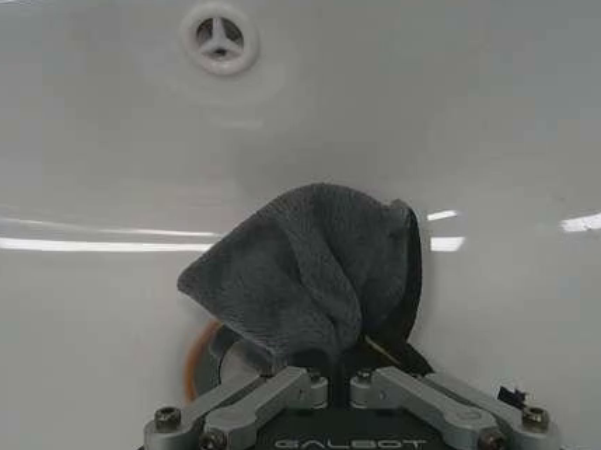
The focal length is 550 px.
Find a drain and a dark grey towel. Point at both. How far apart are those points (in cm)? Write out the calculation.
Drain: pixel (219, 35), depth ≈ 18.8 cm
Dark grey towel: pixel (308, 274), depth ≈ 18.1 cm
Difference in the image plane ≈ 8.7 cm
Depth difference = 18.8 − 18.1 = 0.7 cm
Total distance = √(difference in the image plane² + depth difference²) = √(8.7² + 0.7²) = 8.7 cm
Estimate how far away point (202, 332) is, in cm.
23.6
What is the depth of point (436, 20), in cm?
17.9
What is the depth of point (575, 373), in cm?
19.3
